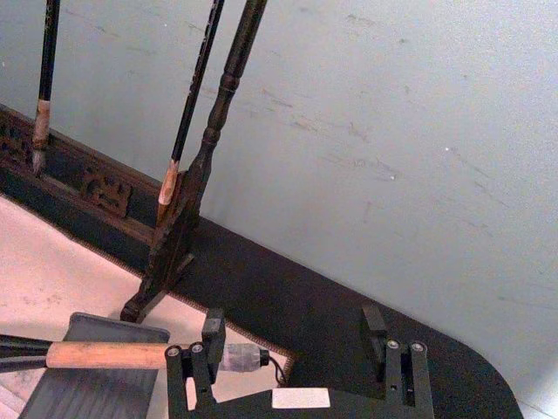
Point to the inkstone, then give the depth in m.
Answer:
(97, 384), 0.188 m

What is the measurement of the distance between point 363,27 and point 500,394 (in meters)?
0.418

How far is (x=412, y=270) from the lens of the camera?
428mm

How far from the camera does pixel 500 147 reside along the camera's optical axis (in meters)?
0.359

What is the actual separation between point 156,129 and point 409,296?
0.398m

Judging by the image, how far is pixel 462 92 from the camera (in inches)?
13.82

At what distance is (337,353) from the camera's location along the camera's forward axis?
341mm

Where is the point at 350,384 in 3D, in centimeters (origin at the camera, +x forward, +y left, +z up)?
(31.3, -6.7, -16.0)

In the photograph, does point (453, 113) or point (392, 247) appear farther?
point (392, 247)

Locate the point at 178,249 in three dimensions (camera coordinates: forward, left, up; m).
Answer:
(0.299, 0.086, -0.034)

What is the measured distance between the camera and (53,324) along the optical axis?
25.8 centimetres

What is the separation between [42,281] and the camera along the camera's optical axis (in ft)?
0.945

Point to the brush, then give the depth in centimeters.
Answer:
[105,354], 18.2 centimeters

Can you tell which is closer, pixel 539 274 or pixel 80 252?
pixel 80 252

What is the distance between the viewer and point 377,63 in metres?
0.363

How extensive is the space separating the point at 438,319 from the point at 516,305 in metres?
0.089

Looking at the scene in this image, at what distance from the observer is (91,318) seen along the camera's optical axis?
0.710 feet

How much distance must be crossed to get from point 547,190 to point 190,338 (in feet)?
1.277

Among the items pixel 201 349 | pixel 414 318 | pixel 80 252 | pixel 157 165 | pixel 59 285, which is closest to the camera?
pixel 201 349
